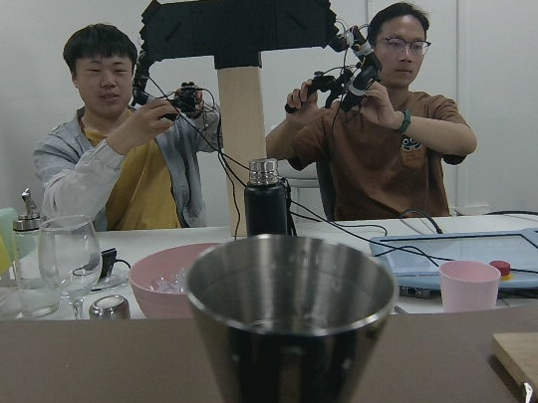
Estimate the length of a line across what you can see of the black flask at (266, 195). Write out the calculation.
Actual size ~ 6.7 cm
Opposite edges: (244, 197), (285, 195)
Apparent size = sqrt((285 - 244)**2 + (197 - 195)**2) = 41 px
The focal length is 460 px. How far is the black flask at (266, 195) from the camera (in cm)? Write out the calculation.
Distance = focal length * actual size / apparent size = 460 * 6.7 / 41 = 75.2 cm
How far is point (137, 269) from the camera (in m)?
0.687
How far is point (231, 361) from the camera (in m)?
0.223
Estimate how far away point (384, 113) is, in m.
1.191
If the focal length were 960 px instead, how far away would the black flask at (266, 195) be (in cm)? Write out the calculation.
Distance = focal length * actual size / apparent size = 960 * 6.7 / 41 = 156.9 cm
